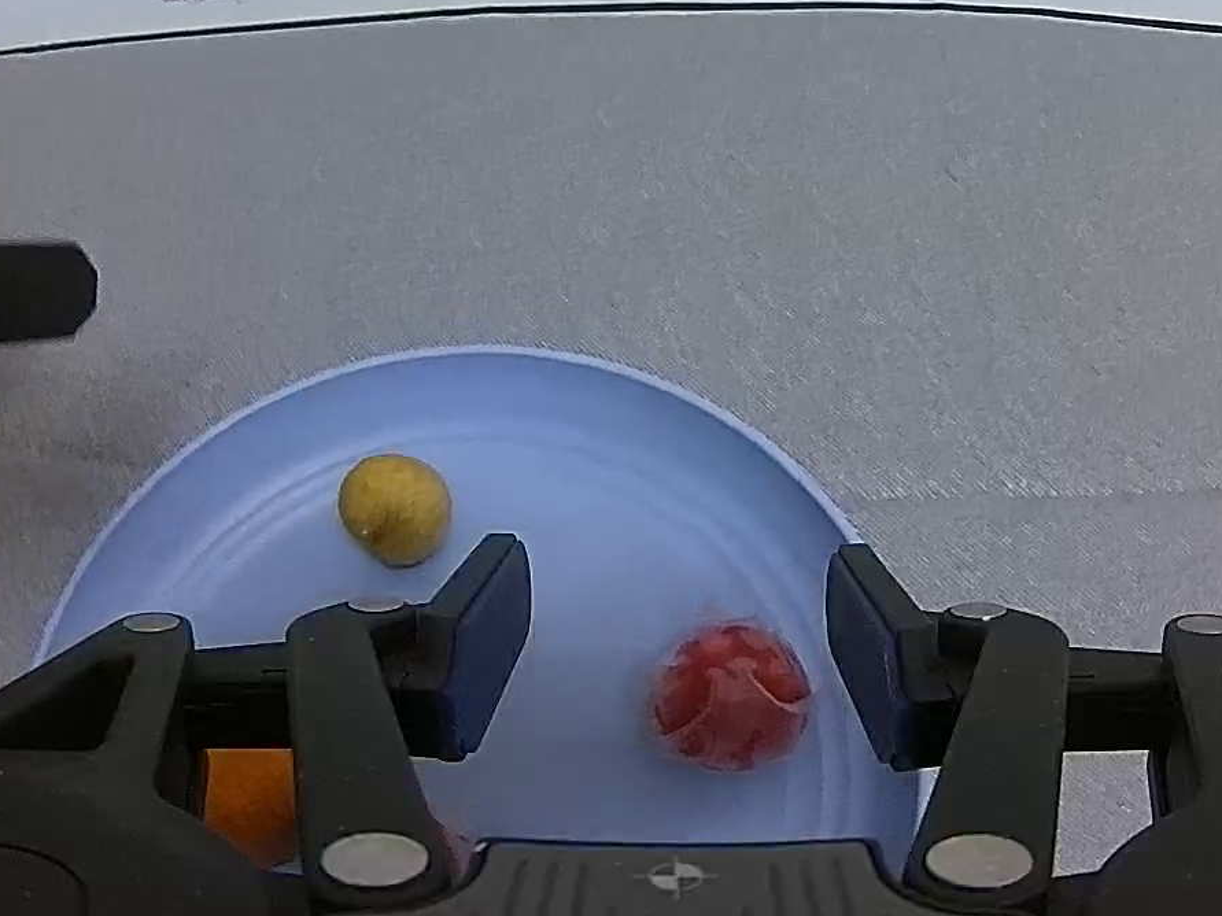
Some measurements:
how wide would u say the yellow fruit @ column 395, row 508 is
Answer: Maybe 2.8 cm.
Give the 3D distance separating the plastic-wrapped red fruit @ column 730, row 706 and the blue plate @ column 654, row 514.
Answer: approx 5.7 cm
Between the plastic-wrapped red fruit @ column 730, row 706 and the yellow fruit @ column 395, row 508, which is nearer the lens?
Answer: The plastic-wrapped red fruit, it seems.
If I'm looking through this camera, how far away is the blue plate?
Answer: The camera is 24.1 cm from the blue plate.
